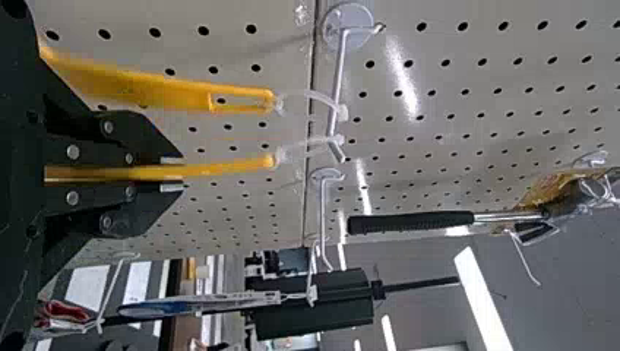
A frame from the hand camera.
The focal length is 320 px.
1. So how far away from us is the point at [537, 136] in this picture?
Maybe 13.0 in.
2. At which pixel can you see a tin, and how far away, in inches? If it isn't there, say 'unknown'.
unknown
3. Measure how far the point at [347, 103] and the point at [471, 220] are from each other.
Around 8.3 in, point to point.
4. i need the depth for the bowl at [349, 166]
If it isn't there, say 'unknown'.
unknown
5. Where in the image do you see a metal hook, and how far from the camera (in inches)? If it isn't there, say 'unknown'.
[337, 84], 6.9 in
